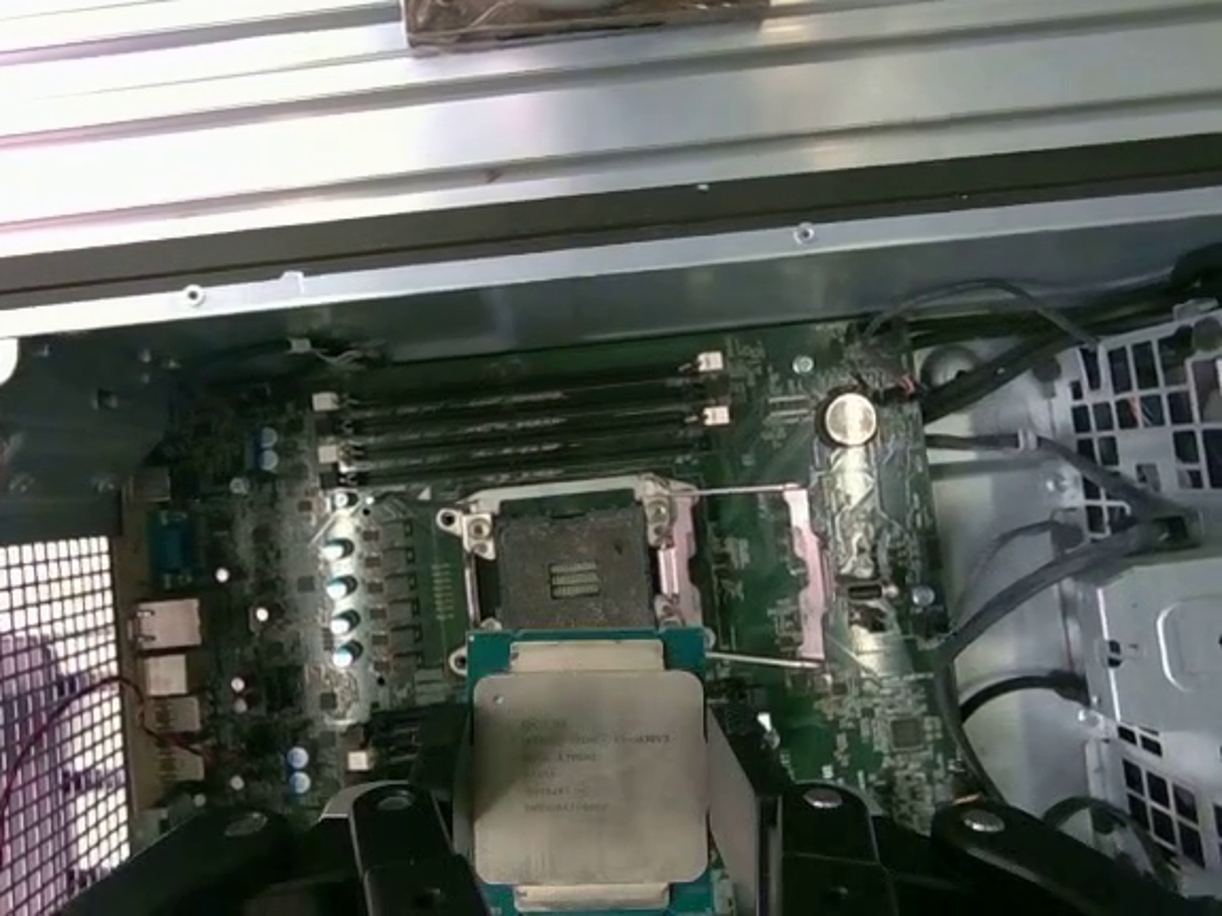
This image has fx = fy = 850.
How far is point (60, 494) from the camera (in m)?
0.25
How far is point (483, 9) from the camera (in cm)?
36.3
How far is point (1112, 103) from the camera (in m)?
0.35
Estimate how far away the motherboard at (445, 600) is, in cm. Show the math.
Actual size ~ 30.2 cm
Opposite edges: (134, 619), (936, 572)
Apparent size = sqrt((936 - 134)**2 + (619 - 572)**2) = 803 px
Distance from the camera = focal length * actual size / apparent size = 850 * 30.2 / 803 = 32.0 cm
